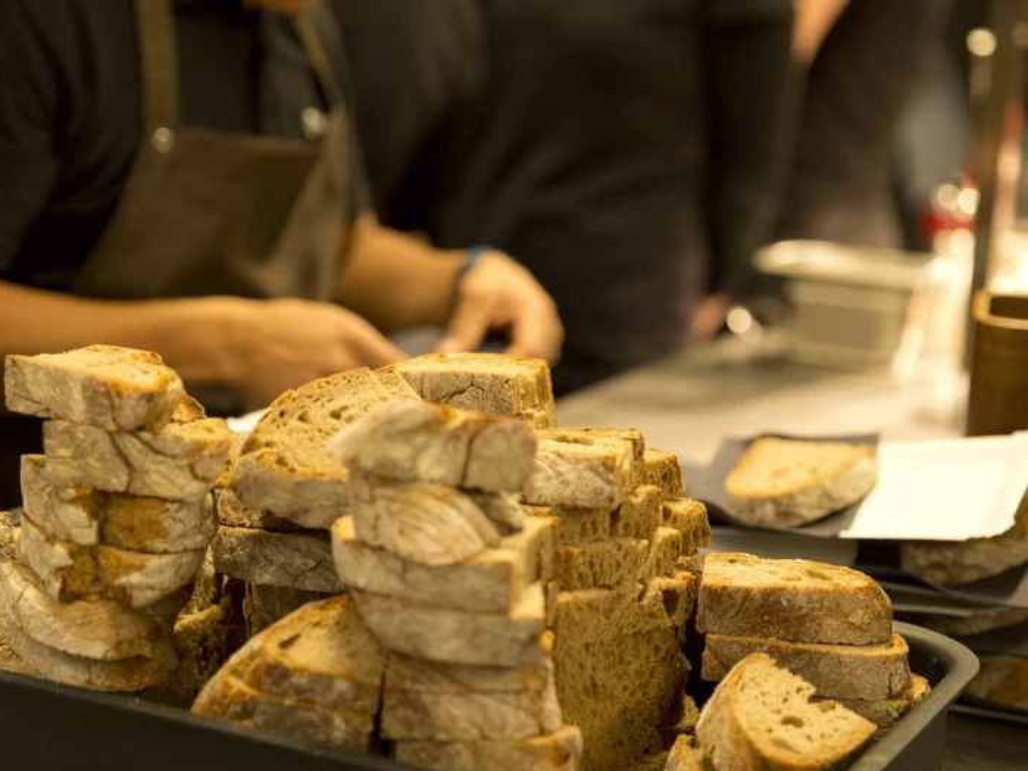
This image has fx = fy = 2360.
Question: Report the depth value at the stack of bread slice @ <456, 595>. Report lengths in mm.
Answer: ~1103 millimetres.

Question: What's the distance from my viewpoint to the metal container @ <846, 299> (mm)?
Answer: ~2367 millimetres.

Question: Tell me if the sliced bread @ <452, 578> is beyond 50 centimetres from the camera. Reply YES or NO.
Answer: YES.

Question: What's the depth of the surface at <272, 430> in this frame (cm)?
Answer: ~123.0 centimetres.

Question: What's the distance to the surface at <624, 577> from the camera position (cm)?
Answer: ~124.1 centimetres.

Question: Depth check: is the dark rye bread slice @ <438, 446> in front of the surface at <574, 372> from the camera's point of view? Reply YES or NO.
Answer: YES.

